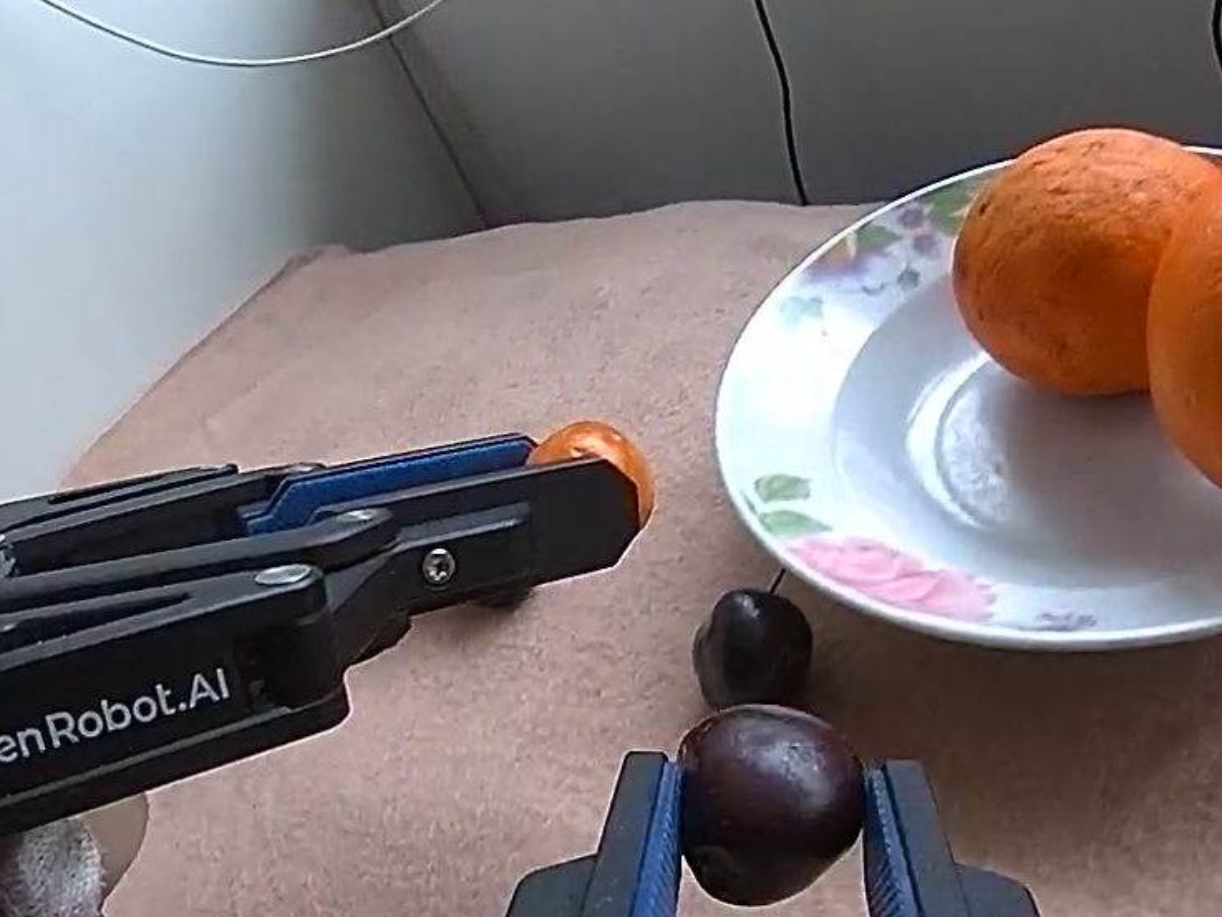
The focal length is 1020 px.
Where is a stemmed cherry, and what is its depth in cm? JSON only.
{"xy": [756, 644], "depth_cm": 20.2}
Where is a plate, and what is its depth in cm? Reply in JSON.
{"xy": [916, 458], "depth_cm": 24.3}
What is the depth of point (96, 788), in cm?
9.0
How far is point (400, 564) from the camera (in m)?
0.129
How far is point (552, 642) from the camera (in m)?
0.251
